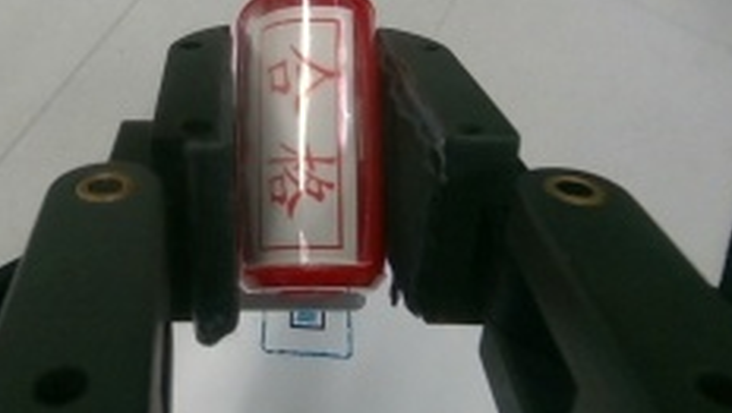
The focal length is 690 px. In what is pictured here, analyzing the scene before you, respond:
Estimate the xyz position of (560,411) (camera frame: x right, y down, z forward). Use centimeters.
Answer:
(2.0, 2.2, 7.9)

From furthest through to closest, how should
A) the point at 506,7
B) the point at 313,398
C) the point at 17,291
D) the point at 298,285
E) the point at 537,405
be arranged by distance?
the point at 506,7 → the point at 313,398 → the point at 298,285 → the point at 537,405 → the point at 17,291

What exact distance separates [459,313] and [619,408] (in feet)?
0.12

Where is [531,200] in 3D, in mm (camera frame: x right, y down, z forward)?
(18, -1, 81)

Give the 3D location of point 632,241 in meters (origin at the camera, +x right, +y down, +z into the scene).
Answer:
(0.027, 0.003, 0.076)

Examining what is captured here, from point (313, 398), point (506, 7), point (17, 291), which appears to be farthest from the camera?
point (506, 7)

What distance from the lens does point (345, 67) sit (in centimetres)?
10.4

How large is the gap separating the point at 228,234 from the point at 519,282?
36 millimetres

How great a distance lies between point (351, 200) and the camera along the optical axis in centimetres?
10.3

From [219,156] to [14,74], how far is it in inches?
5.89

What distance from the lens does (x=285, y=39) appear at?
0.339 feet

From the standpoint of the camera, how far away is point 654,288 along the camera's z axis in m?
0.07

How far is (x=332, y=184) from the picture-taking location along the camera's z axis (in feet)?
0.34

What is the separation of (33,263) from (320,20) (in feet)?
0.19

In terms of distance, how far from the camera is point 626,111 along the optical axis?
24.0 cm

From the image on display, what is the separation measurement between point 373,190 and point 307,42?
25mm

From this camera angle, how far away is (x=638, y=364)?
61mm

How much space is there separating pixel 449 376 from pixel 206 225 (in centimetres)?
12.2

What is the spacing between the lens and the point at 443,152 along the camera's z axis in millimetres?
85

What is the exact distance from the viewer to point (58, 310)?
0.06 metres

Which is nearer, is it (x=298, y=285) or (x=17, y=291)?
(x=17, y=291)

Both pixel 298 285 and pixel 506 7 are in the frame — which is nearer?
pixel 298 285

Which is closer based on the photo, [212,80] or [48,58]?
[212,80]
